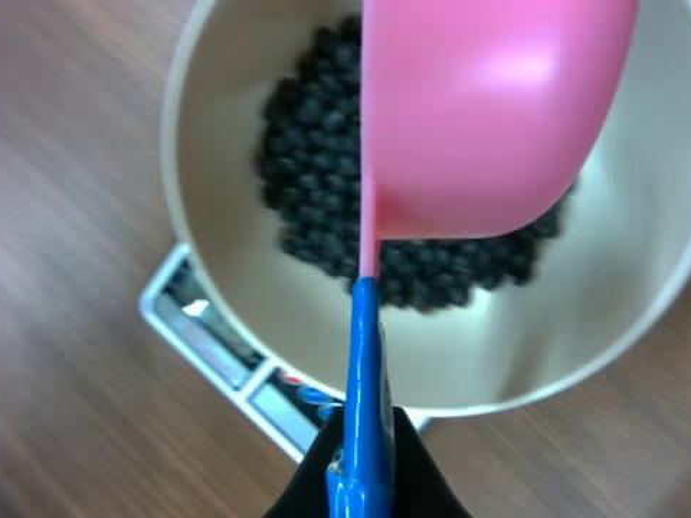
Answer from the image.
Which is closer to where the photo was taken from, point 290,171 or the white bowl located at 189,173? white bowl located at 189,173
In terms of distance from the camera, does point 210,311 exceed point 664,147? Return a boolean. True
Kindly provide the distance between point 141,341 and the white bowl located at 189,173. Give it in centimetres. Digits only. 15.4
What distance is point 285,170 from the camera at in centimetres? Digits only. 19.4
Give the depth of point 141,341 relative to the camera. Give it in centimetres. Digits only. 27.7
Please tell me the depth of point 6,33 as seen from the camera. Give it in centimetres. Digits only. 28.0
Range to point 232,468 in centimetres? Digits only. 27.1
